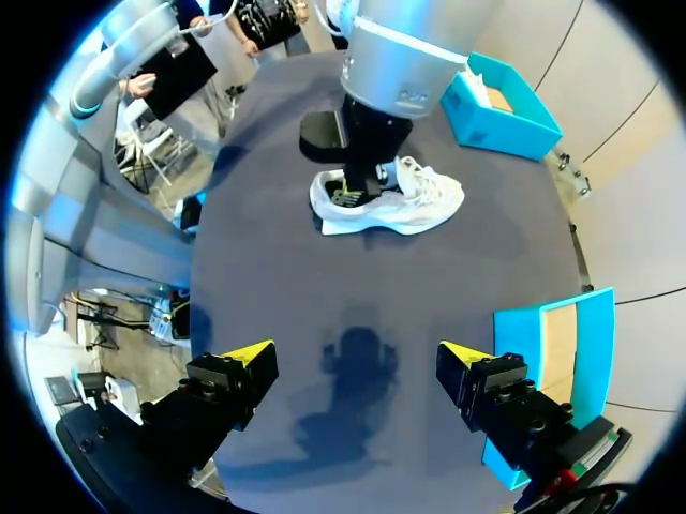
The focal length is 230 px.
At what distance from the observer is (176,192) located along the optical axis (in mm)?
1381

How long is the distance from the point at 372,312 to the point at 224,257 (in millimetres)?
325

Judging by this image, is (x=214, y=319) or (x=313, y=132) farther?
(x=214, y=319)

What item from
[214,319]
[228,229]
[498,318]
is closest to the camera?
[498,318]

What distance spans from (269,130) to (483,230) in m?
0.586

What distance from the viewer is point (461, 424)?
0.336 metres

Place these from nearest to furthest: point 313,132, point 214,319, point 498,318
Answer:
point 313,132, point 498,318, point 214,319

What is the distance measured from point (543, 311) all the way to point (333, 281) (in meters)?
0.361

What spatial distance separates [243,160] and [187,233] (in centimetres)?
52.4

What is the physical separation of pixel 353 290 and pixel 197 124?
1.118m

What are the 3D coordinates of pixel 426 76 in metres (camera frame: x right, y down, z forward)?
(0.052, -0.143, 0.122)

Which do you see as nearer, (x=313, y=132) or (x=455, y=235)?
(x=313, y=132)

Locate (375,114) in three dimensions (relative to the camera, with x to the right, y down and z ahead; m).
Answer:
(0.017, -0.140, 0.178)

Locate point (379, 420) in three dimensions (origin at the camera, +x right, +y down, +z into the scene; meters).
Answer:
(0.041, 0.293, 0.346)

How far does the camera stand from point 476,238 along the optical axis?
0.420 metres

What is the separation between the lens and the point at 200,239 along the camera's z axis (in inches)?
16.98

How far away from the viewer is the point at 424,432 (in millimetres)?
336

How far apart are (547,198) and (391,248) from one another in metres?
0.487

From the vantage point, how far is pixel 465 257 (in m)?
0.411

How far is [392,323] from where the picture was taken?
38.7 centimetres

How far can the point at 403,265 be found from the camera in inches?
16.16

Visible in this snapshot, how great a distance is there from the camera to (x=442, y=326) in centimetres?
38.4

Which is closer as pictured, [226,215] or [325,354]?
[325,354]
